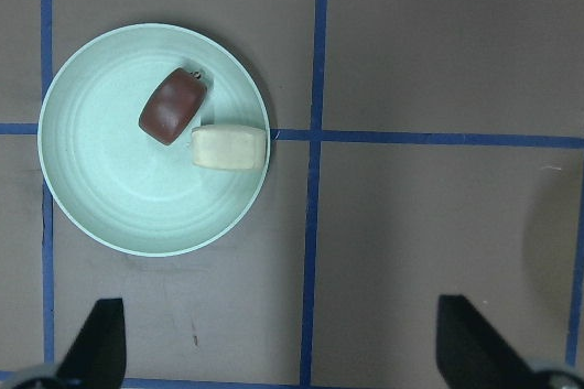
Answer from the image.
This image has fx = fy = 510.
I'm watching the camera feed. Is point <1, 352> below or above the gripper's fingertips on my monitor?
below
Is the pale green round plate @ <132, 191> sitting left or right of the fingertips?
left
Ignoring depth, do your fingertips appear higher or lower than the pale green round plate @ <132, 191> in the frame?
lower
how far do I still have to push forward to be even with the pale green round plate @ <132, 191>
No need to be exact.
12 in
